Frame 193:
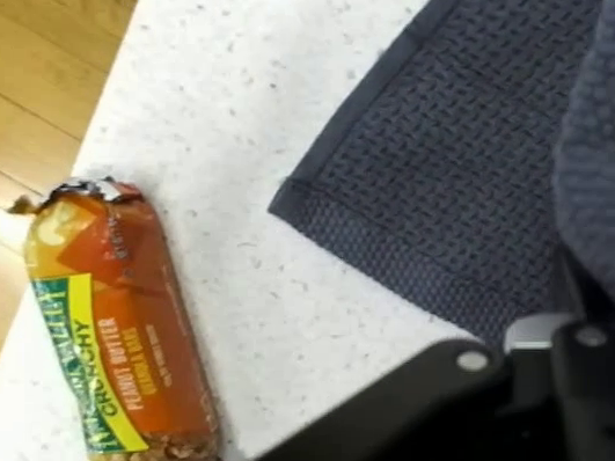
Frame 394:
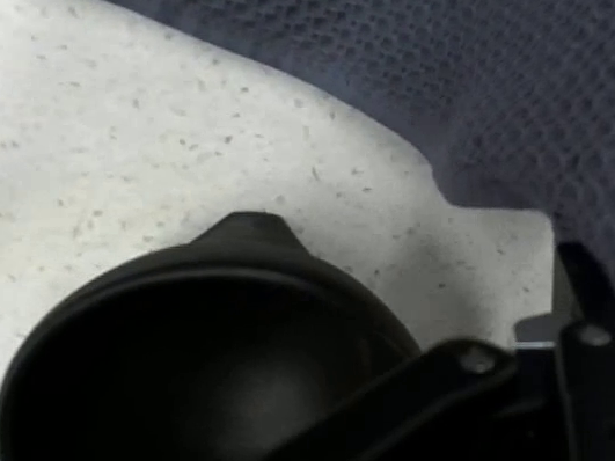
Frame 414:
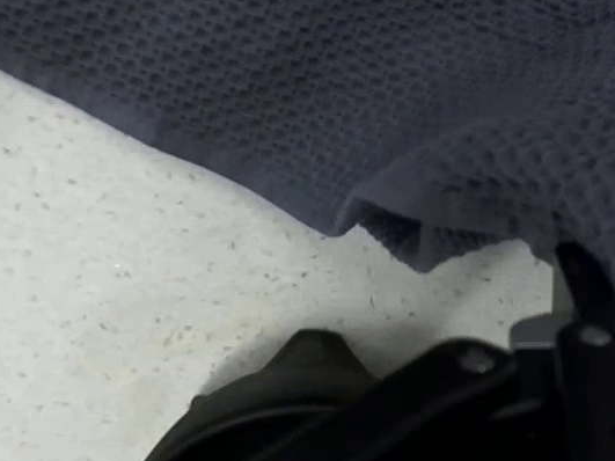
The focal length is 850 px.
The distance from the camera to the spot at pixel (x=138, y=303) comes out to 32.5 centimetres.
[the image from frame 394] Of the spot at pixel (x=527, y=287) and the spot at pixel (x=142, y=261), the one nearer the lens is the spot at pixel (x=142, y=261).
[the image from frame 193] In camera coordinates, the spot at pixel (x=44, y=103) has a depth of 131.5 centimetres.
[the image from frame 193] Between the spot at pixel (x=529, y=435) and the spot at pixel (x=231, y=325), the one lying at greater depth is the spot at pixel (x=231, y=325).
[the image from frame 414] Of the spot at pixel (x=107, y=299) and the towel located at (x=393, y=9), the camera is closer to the towel located at (x=393, y=9).
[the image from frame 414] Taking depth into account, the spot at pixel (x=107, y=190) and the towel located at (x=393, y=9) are 11.7 centimetres apart.
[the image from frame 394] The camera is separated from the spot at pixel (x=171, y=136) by 26.6 centimetres.
